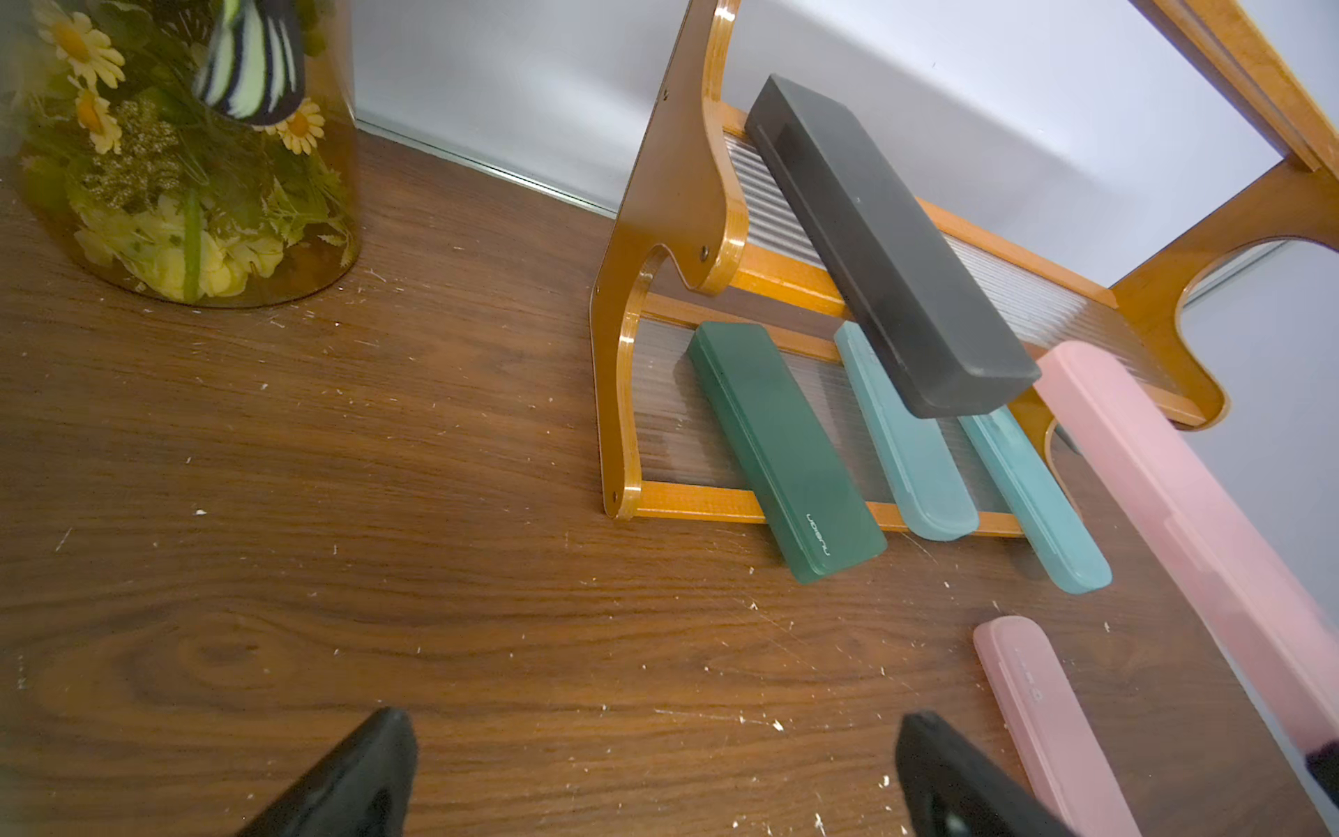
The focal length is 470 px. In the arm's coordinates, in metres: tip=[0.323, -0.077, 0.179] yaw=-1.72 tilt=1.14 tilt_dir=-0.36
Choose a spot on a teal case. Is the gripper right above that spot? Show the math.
Teal case: pixel (830, 536)
Going straight down, the gripper lands at: (523, 776)
Error right in the picture ≈ 0.163 m
Error up in the picture ≈ 0.122 m
Picture right, in the arm's axes = (cos(yaw), sin(yaw)) = (cos(-1.72), sin(-1.72)) = (-0.149, -0.989)
Picture up, in the arm's axes = (-sin(yaw), cos(yaw)) = (0.989, -0.149)
Move = error right × picture right + error up × picture up = 0.163 × (-0.149, -0.989) + 0.122 × (0.989, -0.149) = (0.096, -0.179) m
Goal = tip + move = (0.323, -0.077) + (0.096, -0.179) = (0.419, -0.256) m
Length of the move = √(0.096² + (-0.179)²) = 0.203 m
Lined up (within 0.02 m)? 0.203 ≥ 0.02, so no
